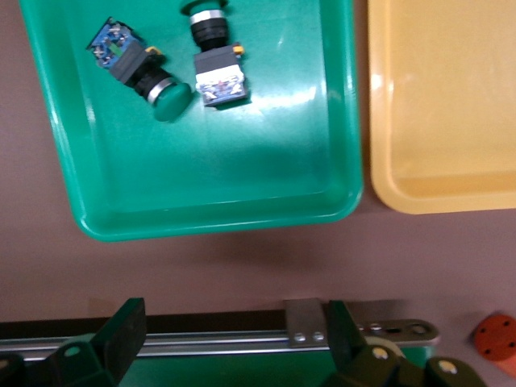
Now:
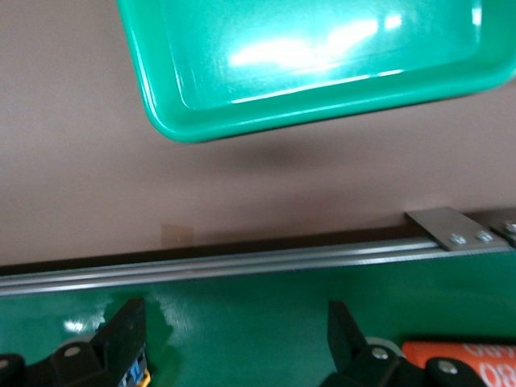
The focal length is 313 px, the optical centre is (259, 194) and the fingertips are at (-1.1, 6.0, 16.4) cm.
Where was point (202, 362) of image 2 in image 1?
out of view
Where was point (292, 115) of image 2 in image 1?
[185, 229]
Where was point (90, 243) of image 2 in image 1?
[26, 310]
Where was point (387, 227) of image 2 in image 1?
[271, 310]
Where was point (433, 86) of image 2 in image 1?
[289, 218]
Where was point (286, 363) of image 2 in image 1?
out of view
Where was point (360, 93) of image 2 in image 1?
[238, 216]
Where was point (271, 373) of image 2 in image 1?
out of view
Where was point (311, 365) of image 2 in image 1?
out of view
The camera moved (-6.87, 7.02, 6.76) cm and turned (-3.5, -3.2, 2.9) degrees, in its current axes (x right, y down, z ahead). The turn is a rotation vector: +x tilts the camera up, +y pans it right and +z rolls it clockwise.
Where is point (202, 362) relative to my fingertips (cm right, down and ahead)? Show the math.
Same point in image 1: out of view, so can't triangulate
Depth ≈ 21.9 cm
Right of the camera = (x - centre x) · depth / focal length = (202 - 259) · 21.9 / 313 = -4.0 cm
Down from the camera = (y - centre y) · depth / focal length = (362 - 194) · 21.9 / 313 = 11.8 cm
From the fingertips = (right, down, depth) - fingertips = (-4.0, 11.8, 21.9) - (-1.1, 6.0, 16.4) = (-2.9, 5.8, 5.5) cm
If I closed now, would that point be between the fingertips? no
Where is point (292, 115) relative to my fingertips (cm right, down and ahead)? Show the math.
Same point in image 1: (185, 229)
Lens distortion: small
Without the rotation = (185, 229) rotated by (3.5, 3.2, -2.9) degrees = (205, 213)
Shift in y = 213 - 115 = 98 px
Pixels from centre = 213 - 194 = 19 px
Depth = (focal length · move down - pixels from centre · move ahead) / shift = (313 · 7.02 - 19 · 6.76) / 98 = (2197.26 - 128.44) / 98 = 2068.82 / 98 = 21.1 cm
Right of the camera = (x - centre x) · depth / focal length = (292 - 259) · 21.1 / 313 = 2.2 cm
Down from the camera = (y - centre y) · depth / focal length = (115 - 194) · 21.1 / 313 = -5.3 cm
From the fingertips = (right, down, depth) - fingertips = (2.2, -5.3, 21.1) - (-1.1, 6.0, 16.4) = (3.3, -11.3, 4.7) cm
If I closed now, would that point be between the fingertips? no
